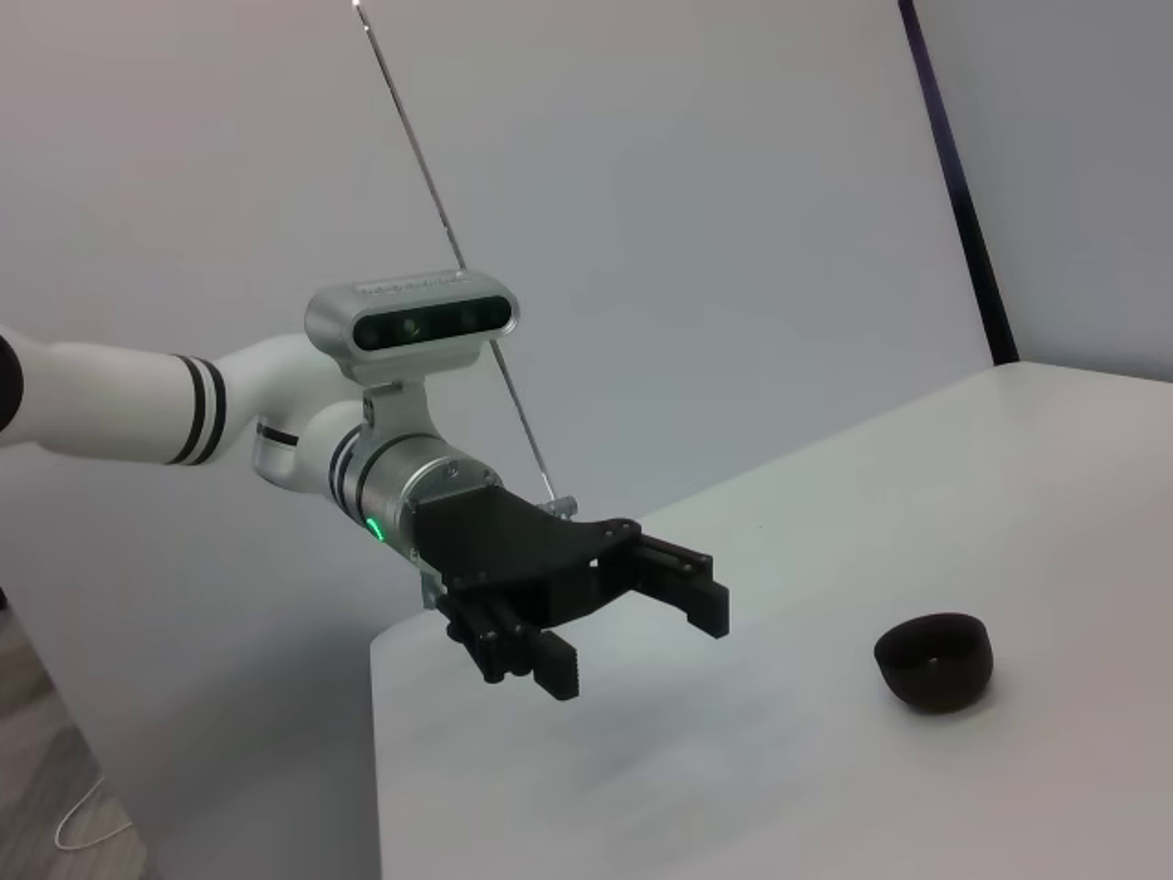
[request] Tell me the distance from the camera to the teacup. In centimeters, please.
[reply] 51.4cm.
[request] how wide the teacup is, in centimeters?
[reply] 5.0cm.
